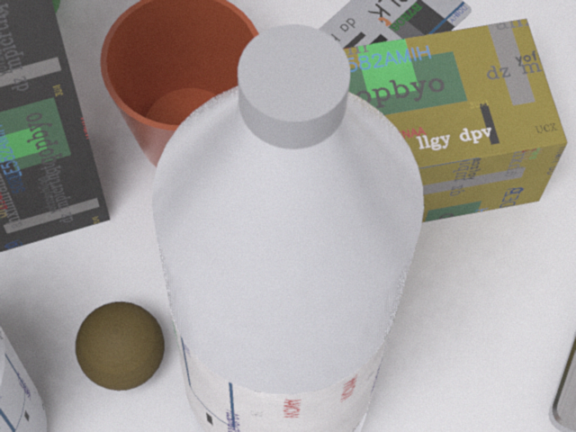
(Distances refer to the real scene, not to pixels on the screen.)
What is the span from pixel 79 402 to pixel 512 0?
1.081ft

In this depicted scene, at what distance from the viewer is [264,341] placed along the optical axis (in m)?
0.41

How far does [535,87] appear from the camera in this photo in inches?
24.19

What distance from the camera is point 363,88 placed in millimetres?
612

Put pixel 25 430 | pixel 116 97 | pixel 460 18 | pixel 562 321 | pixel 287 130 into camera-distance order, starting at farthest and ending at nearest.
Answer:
pixel 460 18
pixel 562 321
pixel 116 97
pixel 25 430
pixel 287 130

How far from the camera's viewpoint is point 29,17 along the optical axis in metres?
0.47

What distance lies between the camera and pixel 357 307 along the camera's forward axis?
39.3cm

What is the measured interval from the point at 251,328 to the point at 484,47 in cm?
27.7

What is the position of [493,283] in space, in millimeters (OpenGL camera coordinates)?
(105, -34, -647)

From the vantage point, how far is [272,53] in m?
0.34

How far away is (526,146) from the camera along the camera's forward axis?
601mm

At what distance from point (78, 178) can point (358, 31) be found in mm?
193

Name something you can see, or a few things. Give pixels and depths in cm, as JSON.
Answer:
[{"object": "ball", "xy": [120, 346], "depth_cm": 58.5}, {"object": "cup", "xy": [171, 63], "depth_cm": 66.5}]

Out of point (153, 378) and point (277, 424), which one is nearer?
point (277, 424)

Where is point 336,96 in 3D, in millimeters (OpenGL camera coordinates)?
(13, 32, -333)

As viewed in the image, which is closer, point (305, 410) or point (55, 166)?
point (305, 410)

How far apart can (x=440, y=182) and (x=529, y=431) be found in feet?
0.42

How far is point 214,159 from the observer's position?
1.211ft
